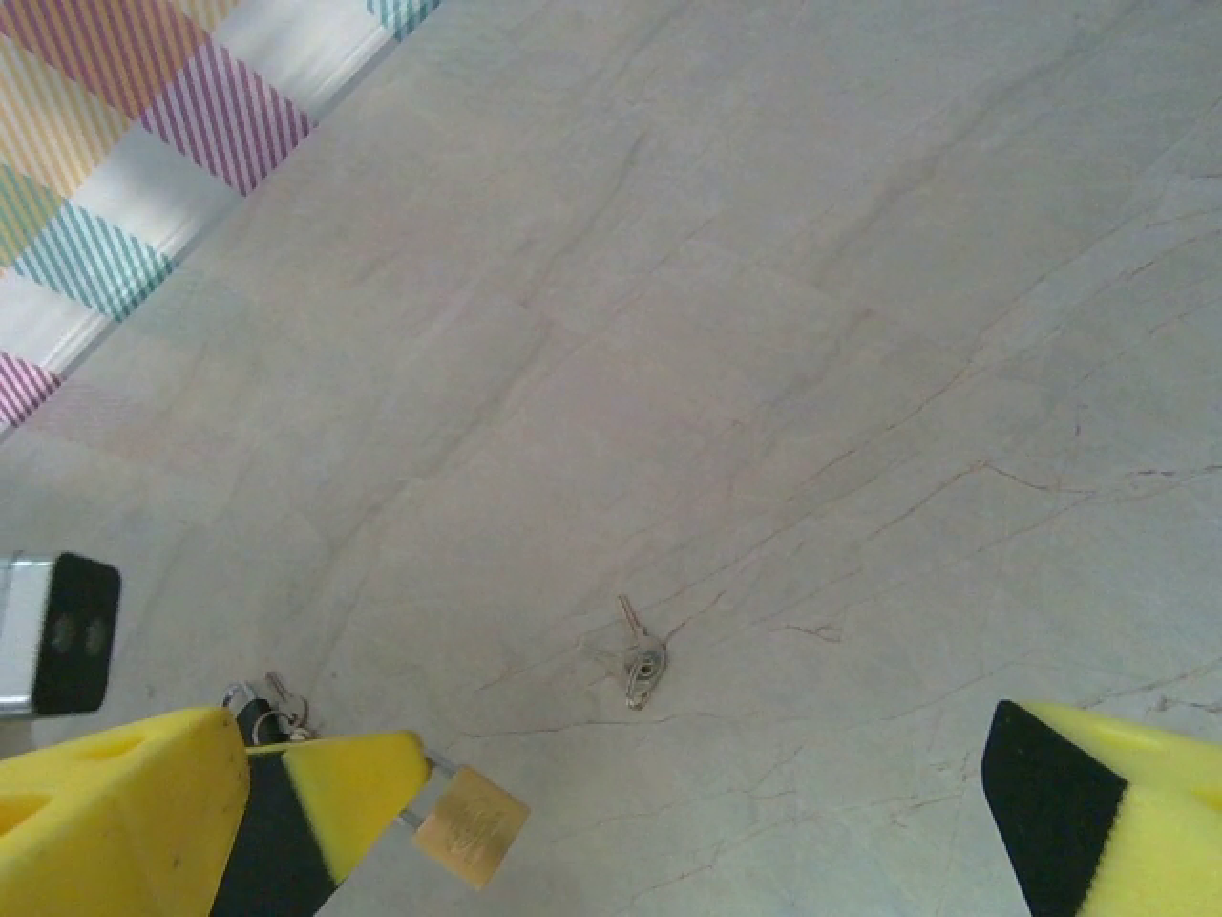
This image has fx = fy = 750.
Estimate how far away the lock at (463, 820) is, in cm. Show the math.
Physical size ≈ 2.4 cm
Edges: (434, 800), (507, 850)
Size in the image = √((507 - 434)² + (850 - 800)²) = 88 px
Depth = focal length · physical size / size in the image = 750 · 2.4 / 88 = 20.5 cm
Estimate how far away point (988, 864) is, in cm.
18.0
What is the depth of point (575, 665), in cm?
26.4
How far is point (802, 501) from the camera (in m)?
0.237
